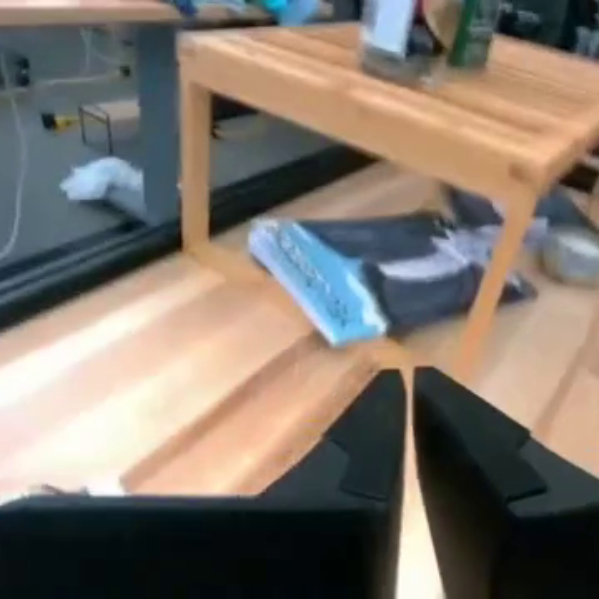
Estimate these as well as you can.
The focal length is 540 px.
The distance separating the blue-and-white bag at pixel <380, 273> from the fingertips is 0.344 m.
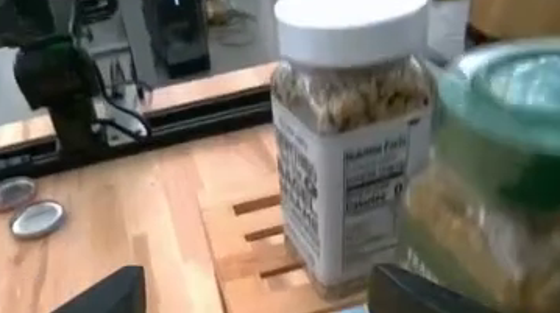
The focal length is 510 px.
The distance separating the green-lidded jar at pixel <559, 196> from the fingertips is 0.058 m.
